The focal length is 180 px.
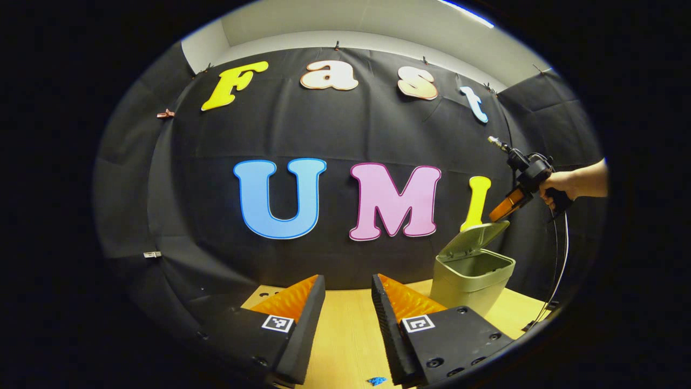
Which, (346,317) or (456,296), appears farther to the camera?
(346,317)

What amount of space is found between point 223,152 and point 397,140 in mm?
628

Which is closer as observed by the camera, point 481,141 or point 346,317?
point 346,317

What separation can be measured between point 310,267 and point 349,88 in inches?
30.82

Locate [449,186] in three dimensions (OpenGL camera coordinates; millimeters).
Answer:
(422, 56, -617)

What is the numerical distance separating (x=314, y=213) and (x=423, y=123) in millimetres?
570

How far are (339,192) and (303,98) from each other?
1.353ft

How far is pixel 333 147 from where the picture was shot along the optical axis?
1.771 ft

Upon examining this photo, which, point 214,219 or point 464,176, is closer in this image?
point 214,219

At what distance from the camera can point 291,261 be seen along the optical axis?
568 mm

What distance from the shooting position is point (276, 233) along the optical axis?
53.1cm

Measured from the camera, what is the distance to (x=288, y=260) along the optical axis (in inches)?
22.27

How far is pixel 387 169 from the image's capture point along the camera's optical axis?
56.5 centimetres

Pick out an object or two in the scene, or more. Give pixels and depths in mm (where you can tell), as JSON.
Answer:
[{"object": "tiny blue scrap", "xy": [377, 381]}, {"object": "light wooden desktop", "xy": [345, 329], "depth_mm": 395}, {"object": "black cloth wall", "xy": [178, 216]}, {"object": "thin cable", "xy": [565, 260]}]

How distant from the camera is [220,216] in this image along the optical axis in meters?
0.501

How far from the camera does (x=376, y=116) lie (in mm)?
555

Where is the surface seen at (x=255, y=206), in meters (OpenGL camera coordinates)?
(-0.297, -0.030, -0.511)

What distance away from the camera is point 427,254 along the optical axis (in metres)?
0.643
